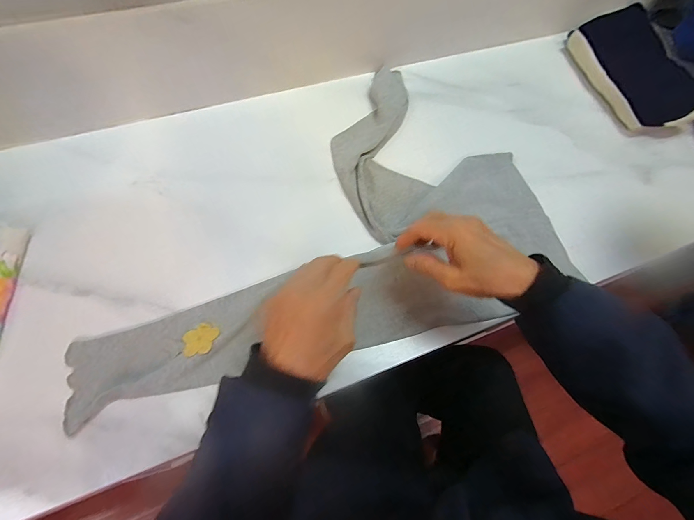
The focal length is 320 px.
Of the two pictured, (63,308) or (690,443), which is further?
(63,308)

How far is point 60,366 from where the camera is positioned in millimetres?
340

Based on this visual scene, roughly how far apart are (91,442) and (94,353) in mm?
89

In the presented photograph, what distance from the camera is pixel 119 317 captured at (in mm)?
370

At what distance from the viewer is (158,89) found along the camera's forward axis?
519mm

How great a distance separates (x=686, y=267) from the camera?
4.210 feet

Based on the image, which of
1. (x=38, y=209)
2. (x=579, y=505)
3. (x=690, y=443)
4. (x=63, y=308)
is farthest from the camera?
(x=579, y=505)

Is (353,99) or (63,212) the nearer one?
(63,212)

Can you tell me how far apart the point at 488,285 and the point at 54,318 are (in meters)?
0.469

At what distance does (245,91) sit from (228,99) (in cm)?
3.4

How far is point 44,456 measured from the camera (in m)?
0.313

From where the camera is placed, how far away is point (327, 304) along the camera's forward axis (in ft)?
0.845

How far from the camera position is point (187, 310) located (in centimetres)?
38.1

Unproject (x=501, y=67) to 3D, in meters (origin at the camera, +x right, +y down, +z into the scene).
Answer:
(0.295, -0.367, 0.625)

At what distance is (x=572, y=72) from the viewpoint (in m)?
0.631

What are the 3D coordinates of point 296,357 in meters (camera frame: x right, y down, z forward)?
(-0.038, 0.074, 0.245)

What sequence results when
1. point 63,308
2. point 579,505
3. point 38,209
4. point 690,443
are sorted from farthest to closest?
point 579,505, point 38,209, point 63,308, point 690,443

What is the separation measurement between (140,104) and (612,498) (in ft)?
3.117

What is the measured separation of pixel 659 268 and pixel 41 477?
75.56 inches

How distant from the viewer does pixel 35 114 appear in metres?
0.468

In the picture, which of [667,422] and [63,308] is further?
[63,308]

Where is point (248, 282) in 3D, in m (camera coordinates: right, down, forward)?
(-0.122, 0.029, 0.402)

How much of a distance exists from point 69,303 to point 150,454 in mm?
201
